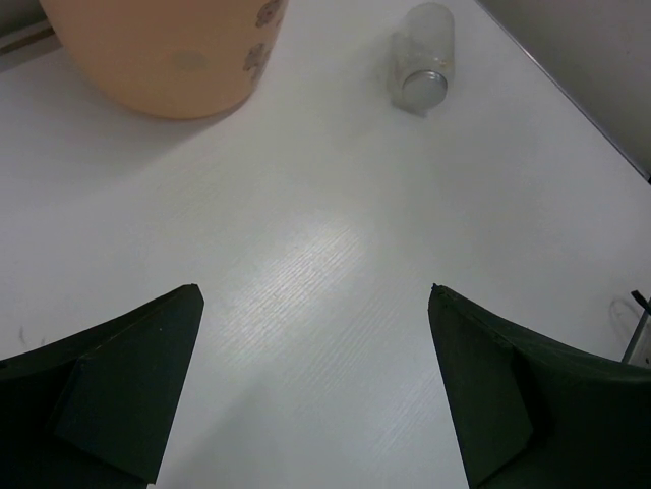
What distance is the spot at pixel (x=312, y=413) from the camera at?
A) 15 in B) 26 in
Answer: A)
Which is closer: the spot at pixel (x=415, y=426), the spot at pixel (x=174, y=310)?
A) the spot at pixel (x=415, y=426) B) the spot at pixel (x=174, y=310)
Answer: B)
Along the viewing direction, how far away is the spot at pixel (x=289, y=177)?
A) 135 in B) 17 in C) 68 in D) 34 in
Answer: B)
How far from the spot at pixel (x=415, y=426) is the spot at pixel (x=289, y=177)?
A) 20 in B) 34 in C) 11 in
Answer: C)
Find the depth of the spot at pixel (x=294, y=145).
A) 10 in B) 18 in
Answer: B)
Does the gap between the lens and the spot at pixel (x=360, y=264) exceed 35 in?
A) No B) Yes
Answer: A)
